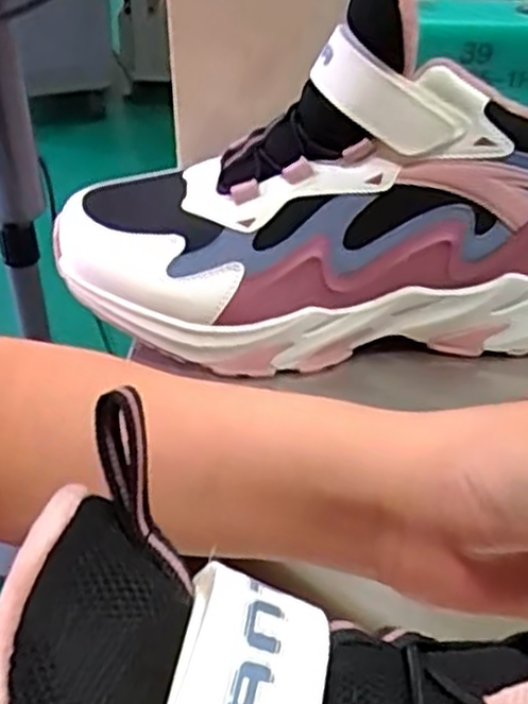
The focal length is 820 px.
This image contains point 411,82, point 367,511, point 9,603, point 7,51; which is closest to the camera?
point 9,603

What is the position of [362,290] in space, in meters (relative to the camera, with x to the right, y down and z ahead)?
(0.045, -0.028, 0.379)

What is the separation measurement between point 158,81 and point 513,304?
1.973 m

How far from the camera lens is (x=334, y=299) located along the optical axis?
0.381 meters

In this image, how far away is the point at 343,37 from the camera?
358 millimetres

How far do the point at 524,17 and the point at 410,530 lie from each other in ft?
0.745

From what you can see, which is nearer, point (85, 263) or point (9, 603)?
point (9, 603)

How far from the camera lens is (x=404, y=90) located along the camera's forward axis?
0.350 m

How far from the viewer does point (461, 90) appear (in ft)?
1.144

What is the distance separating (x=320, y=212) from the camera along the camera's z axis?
1.221 ft

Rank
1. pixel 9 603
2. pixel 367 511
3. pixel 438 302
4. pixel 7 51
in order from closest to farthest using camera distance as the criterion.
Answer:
pixel 9 603 < pixel 367 511 < pixel 438 302 < pixel 7 51

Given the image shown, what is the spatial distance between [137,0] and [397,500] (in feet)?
7.396

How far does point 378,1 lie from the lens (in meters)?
0.345

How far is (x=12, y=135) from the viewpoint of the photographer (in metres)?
0.946

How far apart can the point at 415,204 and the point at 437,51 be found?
0.206 feet

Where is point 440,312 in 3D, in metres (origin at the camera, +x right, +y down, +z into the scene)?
(0.084, -0.019, 0.394)

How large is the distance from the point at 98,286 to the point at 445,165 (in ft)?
0.550

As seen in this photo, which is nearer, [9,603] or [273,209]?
[9,603]

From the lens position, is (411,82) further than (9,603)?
Yes

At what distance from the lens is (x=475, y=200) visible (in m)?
0.368

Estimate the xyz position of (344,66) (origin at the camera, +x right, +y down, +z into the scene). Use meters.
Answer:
(0.034, -0.120, 0.355)

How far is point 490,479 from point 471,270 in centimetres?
19.1

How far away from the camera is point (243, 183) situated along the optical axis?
379mm
